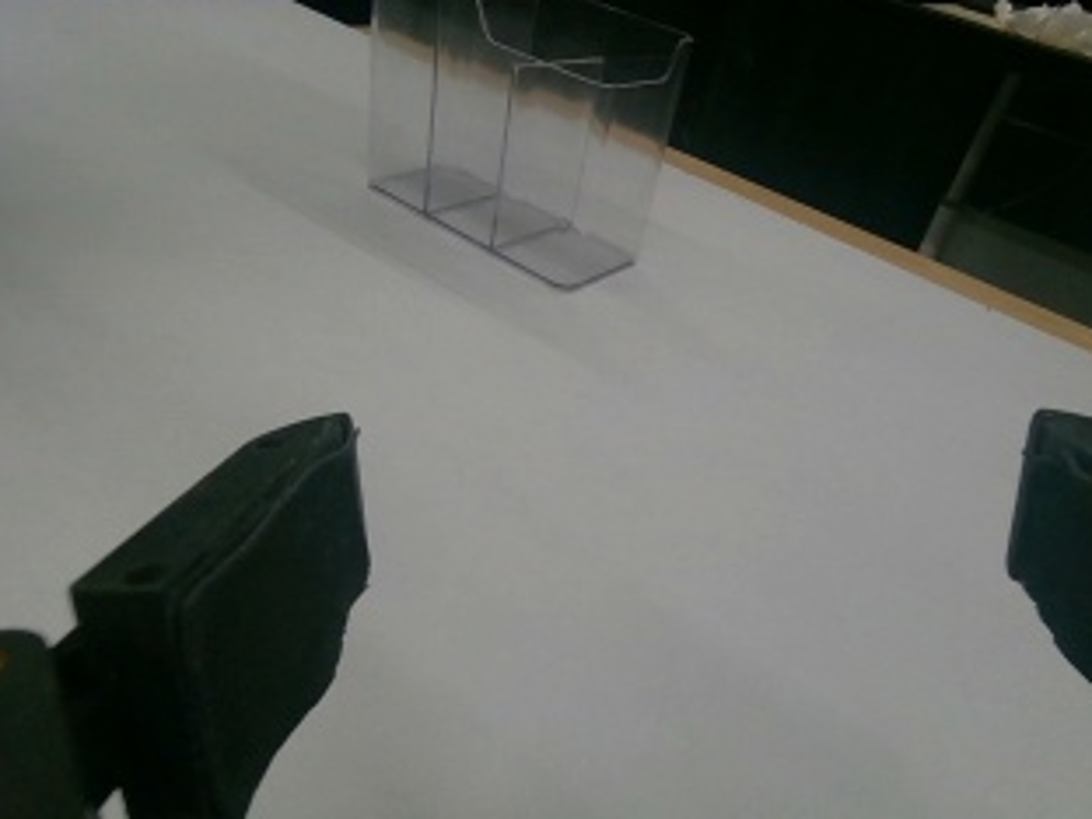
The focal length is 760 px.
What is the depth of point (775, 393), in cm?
29.6
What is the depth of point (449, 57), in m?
0.307
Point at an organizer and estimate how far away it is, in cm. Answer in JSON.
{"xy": [526, 78], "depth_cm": 28.8}
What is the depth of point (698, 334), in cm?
32.2
